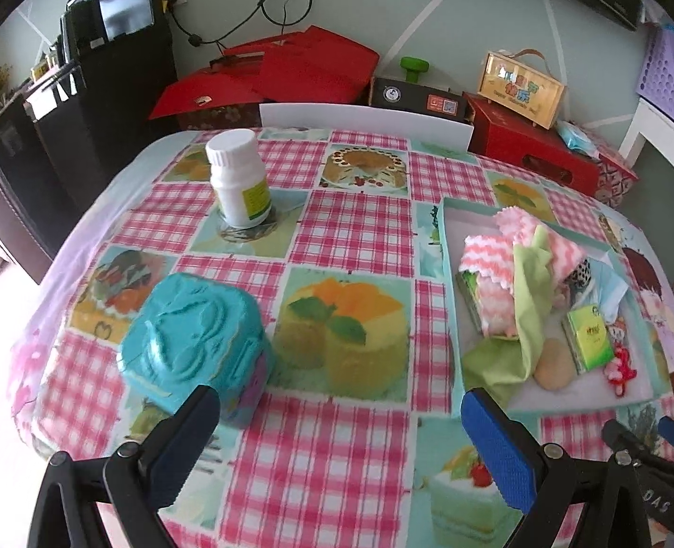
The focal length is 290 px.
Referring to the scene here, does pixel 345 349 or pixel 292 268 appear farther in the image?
pixel 292 268

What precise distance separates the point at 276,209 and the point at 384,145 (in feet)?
0.702

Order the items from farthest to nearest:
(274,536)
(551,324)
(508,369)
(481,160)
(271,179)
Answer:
(481,160)
(271,179)
(551,324)
(508,369)
(274,536)

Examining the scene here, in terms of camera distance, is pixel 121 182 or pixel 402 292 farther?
pixel 121 182

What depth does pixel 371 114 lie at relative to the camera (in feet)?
1.542

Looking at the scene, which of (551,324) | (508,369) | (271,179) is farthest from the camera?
(271,179)

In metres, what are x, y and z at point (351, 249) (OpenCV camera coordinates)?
(0.015, -0.025, 0.292)

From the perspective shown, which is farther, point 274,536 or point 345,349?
point 345,349

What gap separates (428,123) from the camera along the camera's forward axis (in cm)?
46.1

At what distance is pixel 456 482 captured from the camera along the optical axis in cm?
15.8

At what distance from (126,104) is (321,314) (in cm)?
69.3

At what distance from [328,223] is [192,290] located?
0.187 m

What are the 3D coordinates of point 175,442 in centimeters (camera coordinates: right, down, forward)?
(-4.8, 4.8, 6.6)

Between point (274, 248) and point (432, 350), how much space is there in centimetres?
18.1

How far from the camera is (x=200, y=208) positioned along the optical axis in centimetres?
33.3

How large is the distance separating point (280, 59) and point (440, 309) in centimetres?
50.1

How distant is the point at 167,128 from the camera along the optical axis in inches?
24.14

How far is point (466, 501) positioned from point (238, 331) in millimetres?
197

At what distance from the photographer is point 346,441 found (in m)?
0.182

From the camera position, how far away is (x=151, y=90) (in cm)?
52.0

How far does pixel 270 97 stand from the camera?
0.485 meters

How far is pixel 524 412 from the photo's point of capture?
18.4cm

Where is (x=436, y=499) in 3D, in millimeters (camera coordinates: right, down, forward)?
(71, 156, 151)
